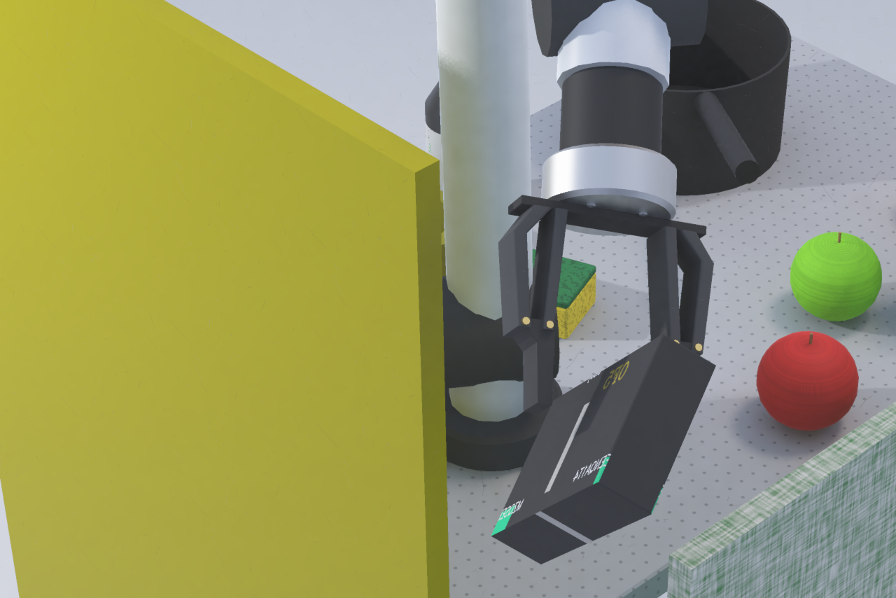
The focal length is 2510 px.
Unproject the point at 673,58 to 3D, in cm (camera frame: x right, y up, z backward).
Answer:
(22.3, 23.8, -248.1)

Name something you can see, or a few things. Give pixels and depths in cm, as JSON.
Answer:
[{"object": "box", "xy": [605, 452], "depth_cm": 139.7}]

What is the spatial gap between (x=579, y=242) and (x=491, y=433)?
0.328 m

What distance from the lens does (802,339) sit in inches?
80.34

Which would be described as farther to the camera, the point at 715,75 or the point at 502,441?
the point at 715,75

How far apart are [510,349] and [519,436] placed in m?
0.081

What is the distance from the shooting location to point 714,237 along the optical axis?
229.2 cm

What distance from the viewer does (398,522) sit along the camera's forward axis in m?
1.700

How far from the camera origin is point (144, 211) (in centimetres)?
178.6

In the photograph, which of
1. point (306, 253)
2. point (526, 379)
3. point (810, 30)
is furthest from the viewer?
point (810, 30)

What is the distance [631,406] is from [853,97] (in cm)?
115.4

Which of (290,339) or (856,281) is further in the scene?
(856,281)

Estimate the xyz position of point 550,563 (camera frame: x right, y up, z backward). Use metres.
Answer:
(0.079, -0.204, -1.941)

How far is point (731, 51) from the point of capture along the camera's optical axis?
2457 mm

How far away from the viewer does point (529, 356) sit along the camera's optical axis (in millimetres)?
1479

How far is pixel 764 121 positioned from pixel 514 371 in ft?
1.558

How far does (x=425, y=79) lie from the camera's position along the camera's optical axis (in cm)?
390.7

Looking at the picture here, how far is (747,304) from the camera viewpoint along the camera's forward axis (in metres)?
2.208
